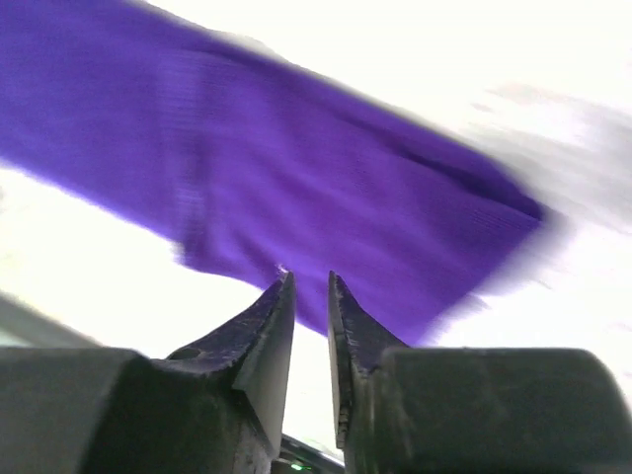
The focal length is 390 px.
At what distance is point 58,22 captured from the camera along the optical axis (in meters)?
0.190

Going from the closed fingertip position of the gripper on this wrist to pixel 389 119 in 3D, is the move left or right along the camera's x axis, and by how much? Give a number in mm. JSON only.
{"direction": "right", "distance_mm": 34}

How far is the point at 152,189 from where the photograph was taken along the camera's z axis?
24.7cm

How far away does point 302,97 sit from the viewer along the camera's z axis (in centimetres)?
17.3

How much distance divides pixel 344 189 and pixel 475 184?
63 millimetres

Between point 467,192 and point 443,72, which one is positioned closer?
point 443,72

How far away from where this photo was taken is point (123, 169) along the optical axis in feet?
0.802

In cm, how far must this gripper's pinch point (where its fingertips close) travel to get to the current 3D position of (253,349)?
7.2

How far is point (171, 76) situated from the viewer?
0.189 meters

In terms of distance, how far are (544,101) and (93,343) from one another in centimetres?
51.8

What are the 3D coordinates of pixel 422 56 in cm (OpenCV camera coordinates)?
(3.7, -6.8, 14.7)

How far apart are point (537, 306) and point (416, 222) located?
0.080 metres

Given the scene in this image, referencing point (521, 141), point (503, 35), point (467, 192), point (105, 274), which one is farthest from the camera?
point (105, 274)

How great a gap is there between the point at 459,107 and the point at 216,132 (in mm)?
120

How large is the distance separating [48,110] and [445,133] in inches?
9.08

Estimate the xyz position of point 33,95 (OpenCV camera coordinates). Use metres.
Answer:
(-0.173, -0.083, 0.229)

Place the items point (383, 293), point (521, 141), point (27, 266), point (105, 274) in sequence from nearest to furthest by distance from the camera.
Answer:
1. point (521, 141)
2. point (383, 293)
3. point (105, 274)
4. point (27, 266)

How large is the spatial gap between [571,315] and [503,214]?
0.240 feet

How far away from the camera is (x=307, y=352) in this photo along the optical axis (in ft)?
1.017

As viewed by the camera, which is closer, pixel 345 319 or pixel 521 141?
pixel 345 319

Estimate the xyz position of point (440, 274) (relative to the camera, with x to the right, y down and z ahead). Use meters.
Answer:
(0.064, 0.021, 0.212)

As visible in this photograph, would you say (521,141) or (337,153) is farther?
(337,153)

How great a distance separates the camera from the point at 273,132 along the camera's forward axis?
0.191 m

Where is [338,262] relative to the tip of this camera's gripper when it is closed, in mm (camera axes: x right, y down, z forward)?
(14, -2, 84)

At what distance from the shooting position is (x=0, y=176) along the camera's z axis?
0.299 meters

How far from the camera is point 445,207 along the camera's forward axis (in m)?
0.185

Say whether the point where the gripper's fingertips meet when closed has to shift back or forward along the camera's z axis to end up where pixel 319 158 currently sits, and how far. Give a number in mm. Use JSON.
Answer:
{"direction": "forward", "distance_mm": 42}
